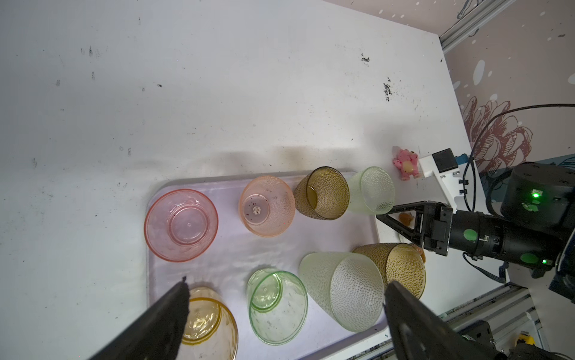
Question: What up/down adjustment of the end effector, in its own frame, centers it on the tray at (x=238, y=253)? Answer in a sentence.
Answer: It's 15.0 cm down in the gripper's frame.

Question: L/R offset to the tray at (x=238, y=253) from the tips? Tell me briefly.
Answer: 7.0 cm to the left, approximately.

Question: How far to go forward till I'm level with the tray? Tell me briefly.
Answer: Around 16.6 cm forward.

